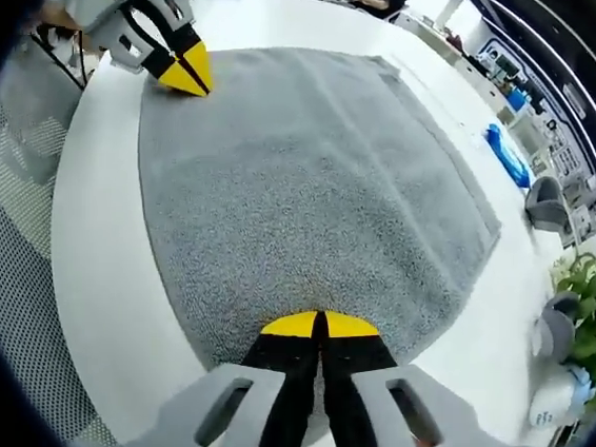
Q: Depth reading at the spot at (478, 190)?
[A] 15.8cm
[B] 23.2cm
[C] 10.8cm
A: B
Q: What's the length of the vector from the spot at (316, 32) to the towel at (312, 179)?
[A] 35.1cm
[B] 53.9cm
[C] 127.0cm
[D] 82.7cm
A: A
Q: Can you tell if the towel at (312, 179) is more than 7cm away from the camera?
[A] No
[B] Yes
A: B
Q: Say whether the spot at (267, 25) is located less than 55cm from the camera that shot this.
[A] Yes
[B] No
A: A
Q: i need the depth for the spot at (193, 83)
[A] 22.8cm
[B] 14.6cm
A: B
Q: Depth reading at the spot at (358, 256)?
[A] 14.2cm
[B] 3.0cm
[C] 6.5cm
A: A
